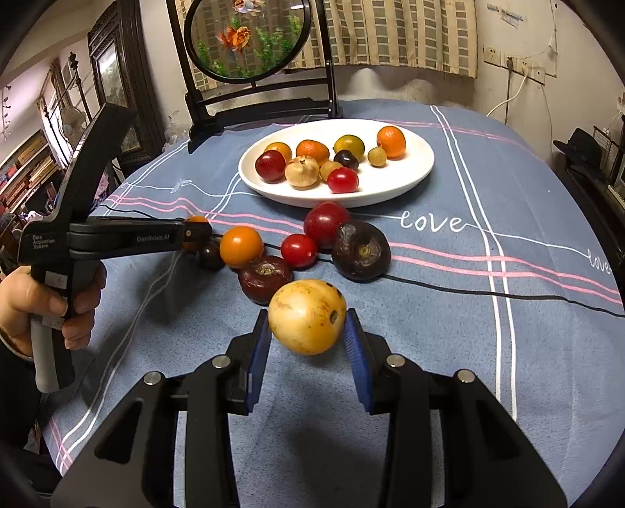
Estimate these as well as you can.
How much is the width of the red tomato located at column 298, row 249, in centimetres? approx. 3.0 cm
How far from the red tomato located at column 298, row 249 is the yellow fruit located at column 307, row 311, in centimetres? approx. 9.6 cm
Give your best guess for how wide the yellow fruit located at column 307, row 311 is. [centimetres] approx. 3.6 cm
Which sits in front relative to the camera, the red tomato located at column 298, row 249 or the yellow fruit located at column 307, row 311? the yellow fruit
